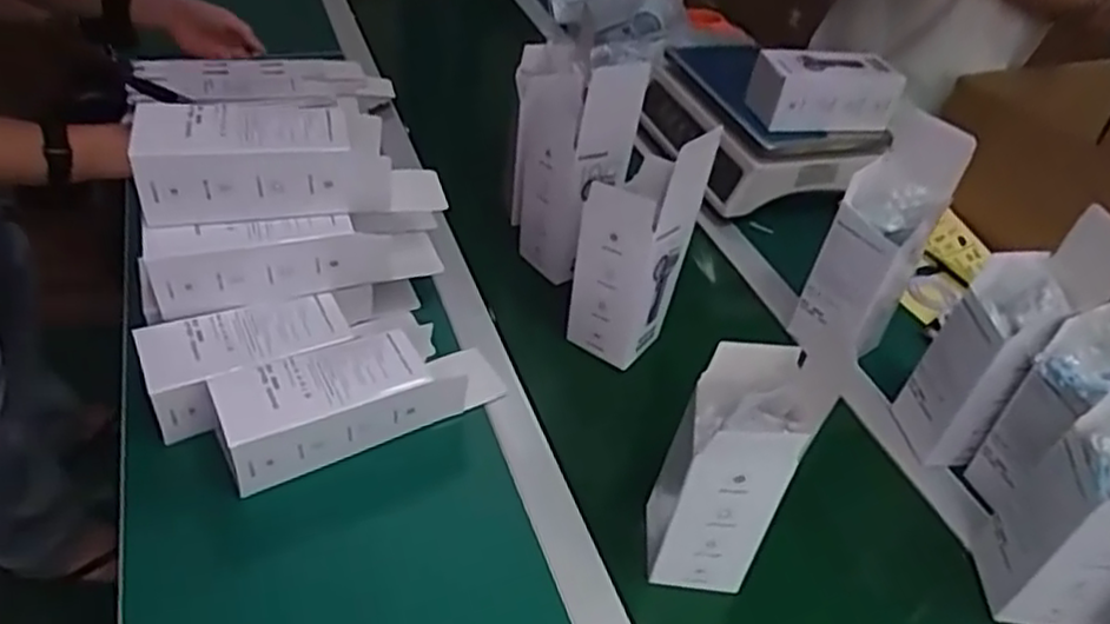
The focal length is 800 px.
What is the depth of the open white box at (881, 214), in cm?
76.1
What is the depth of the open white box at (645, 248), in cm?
74.1
